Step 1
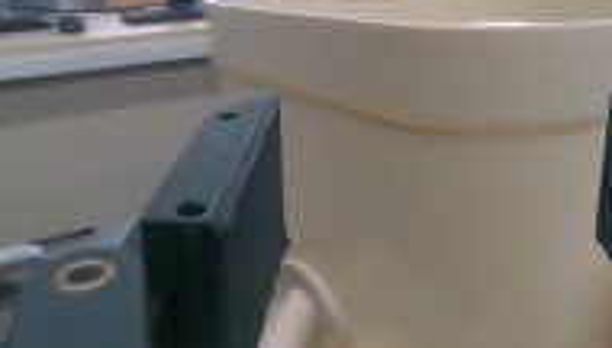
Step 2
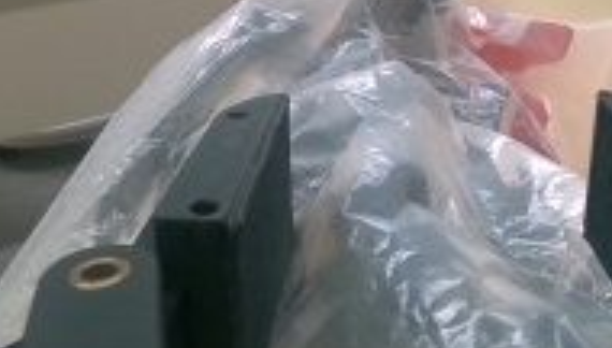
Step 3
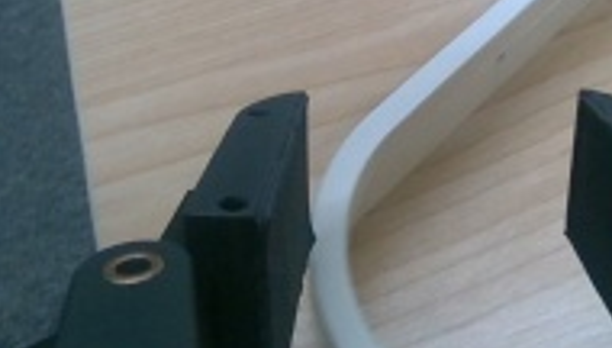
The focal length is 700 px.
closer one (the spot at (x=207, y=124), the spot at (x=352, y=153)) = the spot at (x=352, y=153)
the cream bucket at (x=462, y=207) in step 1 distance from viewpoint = 16 cm
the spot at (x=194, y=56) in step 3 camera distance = 19 cm
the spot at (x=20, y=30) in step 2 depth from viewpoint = 135 cm
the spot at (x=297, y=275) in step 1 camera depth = 22 cm
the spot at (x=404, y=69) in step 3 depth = 18 cm
